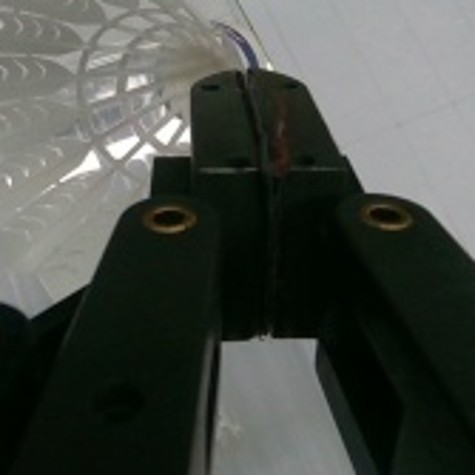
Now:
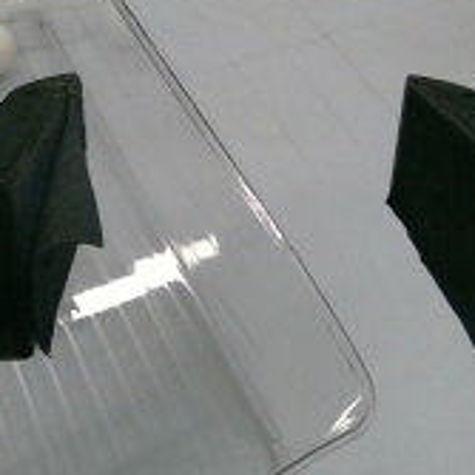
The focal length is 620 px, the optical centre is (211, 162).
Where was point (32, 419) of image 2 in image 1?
out of view
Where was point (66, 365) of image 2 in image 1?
out of view
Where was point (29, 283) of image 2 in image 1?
on the gripper
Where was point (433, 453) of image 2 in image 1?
out of view
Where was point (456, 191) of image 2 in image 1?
on the gripper
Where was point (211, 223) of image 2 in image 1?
hidden
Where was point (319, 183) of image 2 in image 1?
out of view
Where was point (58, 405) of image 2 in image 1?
out of view
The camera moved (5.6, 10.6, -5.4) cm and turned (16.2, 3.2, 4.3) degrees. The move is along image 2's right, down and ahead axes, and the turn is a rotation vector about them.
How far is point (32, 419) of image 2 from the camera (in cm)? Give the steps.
In image 1: out of view, so can't triangulate
Estimated depth ≈ 20.6 cm
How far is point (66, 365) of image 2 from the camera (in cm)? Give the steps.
In image 1: out of view, so can't triangulate
Estimated depth ≈ 21.8 cm
